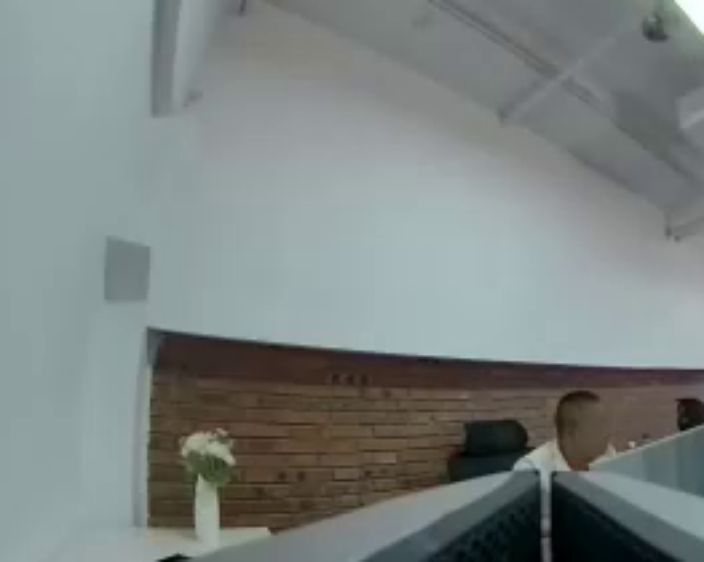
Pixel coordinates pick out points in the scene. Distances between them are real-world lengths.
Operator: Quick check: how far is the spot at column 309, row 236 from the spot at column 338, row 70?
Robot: 0.91 m.
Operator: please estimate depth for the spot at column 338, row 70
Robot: 2.04 m.
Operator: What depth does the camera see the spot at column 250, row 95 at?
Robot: 1.83 m.
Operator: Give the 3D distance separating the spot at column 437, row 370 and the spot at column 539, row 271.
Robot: 0.86 m.
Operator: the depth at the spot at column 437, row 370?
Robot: 1.96 m.
